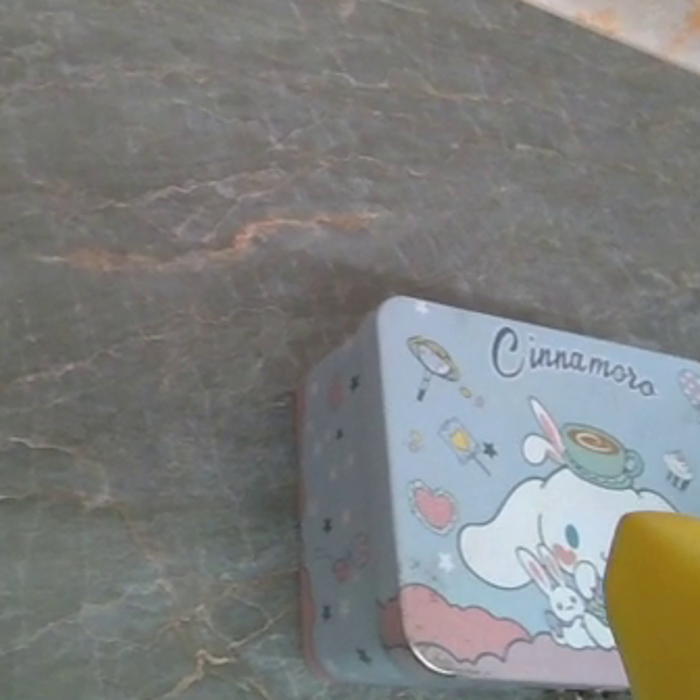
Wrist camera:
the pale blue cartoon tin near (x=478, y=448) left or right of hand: right
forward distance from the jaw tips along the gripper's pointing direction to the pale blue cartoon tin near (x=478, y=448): 16.0 centimeters
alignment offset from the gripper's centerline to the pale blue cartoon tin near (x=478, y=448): 8.4 centimeters to the right, 11.7 centimeters down
